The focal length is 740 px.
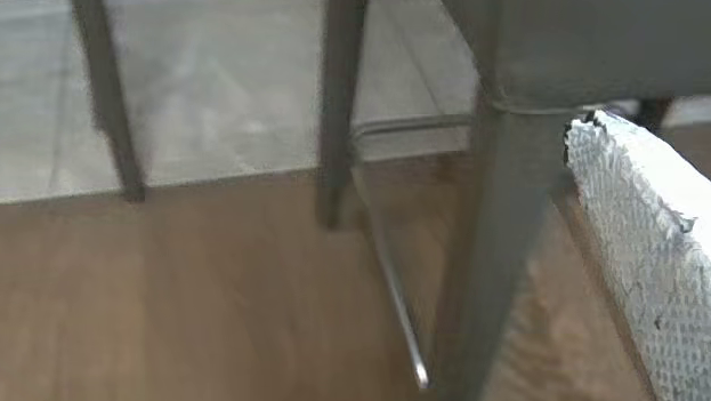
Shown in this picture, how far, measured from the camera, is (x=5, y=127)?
1.112 metres

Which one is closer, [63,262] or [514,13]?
[514,13]

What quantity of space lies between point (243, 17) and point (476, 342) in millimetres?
1011

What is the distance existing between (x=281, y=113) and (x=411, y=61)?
0.844ft

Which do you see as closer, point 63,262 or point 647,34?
point 647,34

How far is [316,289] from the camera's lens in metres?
0.930

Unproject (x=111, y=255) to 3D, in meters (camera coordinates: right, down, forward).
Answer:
(-0.321, 0.073, 0.940)

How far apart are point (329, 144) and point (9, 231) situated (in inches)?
18.06

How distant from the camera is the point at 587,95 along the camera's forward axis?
0.357 metres

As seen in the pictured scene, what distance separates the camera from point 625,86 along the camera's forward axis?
1.172ft

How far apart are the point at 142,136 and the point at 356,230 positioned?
371 millimetres

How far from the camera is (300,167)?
3.542ft

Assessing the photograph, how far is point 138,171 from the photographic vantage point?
38.56 inches

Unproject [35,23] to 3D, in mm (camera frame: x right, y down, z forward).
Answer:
(-606, -337, 1317)

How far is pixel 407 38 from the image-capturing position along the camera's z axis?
132.5 cm

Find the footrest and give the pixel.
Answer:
[393, 287]

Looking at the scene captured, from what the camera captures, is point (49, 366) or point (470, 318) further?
point (49, 366)

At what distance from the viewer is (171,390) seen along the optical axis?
81.4 cm
